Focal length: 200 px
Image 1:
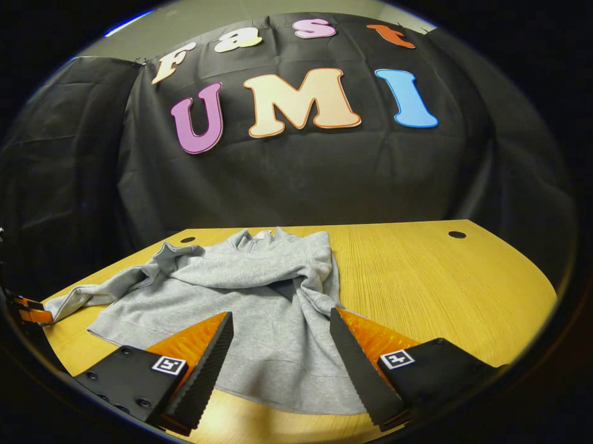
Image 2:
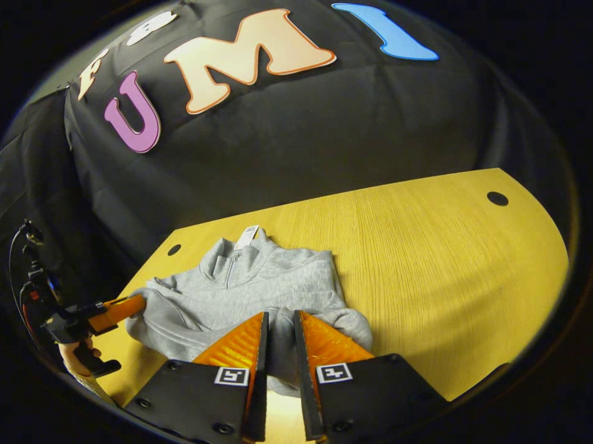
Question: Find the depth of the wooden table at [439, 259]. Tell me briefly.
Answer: The wooden table at [439, 259] sits 23.6 centimetres from the camera.

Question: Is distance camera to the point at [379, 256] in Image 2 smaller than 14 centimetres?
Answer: No

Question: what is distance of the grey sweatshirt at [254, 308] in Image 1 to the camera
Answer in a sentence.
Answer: The grey sweatshirt at [254, 308] in Image 1 appears at a camera distance of 24.8 centimetres.

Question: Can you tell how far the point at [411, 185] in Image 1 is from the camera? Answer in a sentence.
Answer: The point at [411, 185] in Image 1 has a depth from the camera of 61.4 centimetres.

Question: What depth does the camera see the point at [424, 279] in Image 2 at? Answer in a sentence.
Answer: Looking through the camera, the point at [424, 279] in Image 2 is about 22.0 centimetres away.

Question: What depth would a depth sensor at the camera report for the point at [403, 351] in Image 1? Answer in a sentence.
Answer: The point at [403, 351] in Image 1 appears at a camera distance of 6.8 centimetres.

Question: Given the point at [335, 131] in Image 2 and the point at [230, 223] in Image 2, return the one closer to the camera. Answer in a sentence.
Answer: Checking the point at [335, 131] in Image 2 against the point at [230, 223] in Image 2, the one with less depth is the point at [335, 131] in Image 2.

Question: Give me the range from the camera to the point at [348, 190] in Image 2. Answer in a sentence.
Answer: The camera sees the point at [348, 190] in Image 2 at a depth of 49.7 centimetres.

